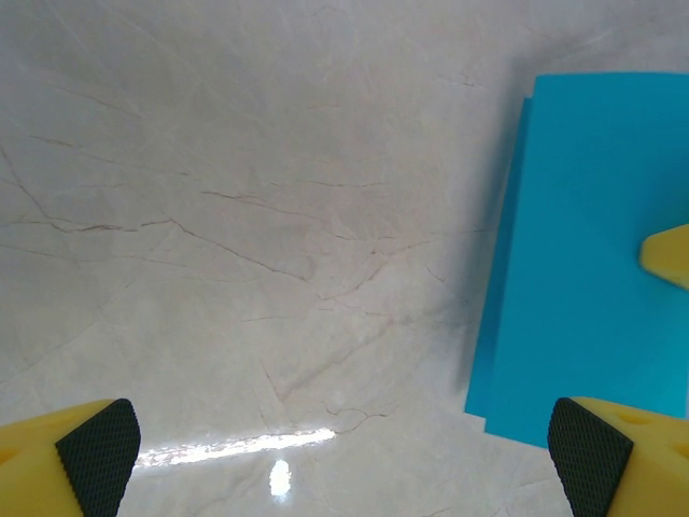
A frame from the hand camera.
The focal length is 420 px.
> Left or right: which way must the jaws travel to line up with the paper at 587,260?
That's right.
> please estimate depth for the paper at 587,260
Depth: 20.3 centimeters.
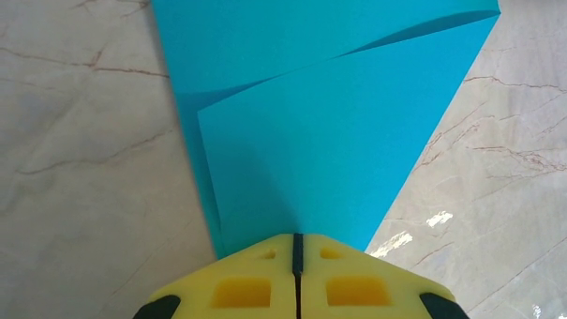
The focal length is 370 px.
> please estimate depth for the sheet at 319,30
Depth: 8.4 centimeters.
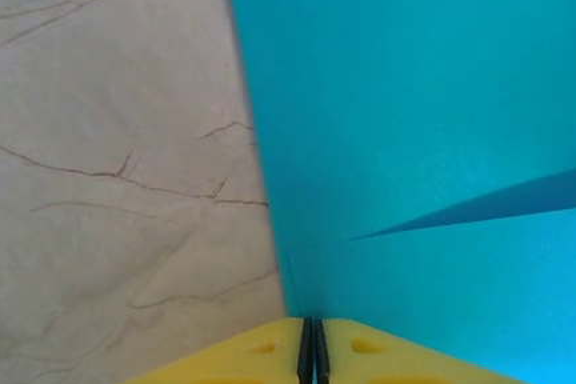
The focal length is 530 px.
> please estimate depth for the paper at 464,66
Depth: 8.9 centimeters.
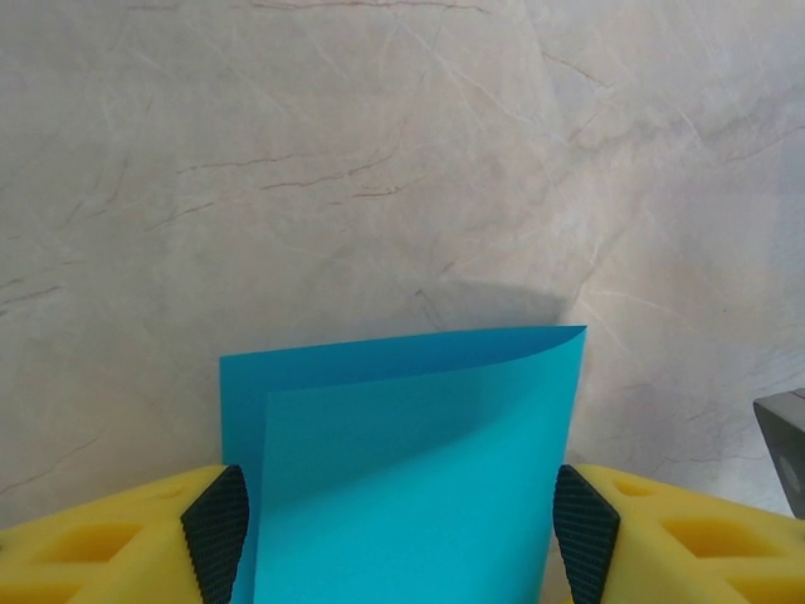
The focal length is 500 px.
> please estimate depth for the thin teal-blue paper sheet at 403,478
Depth: 11.7 centimeters.
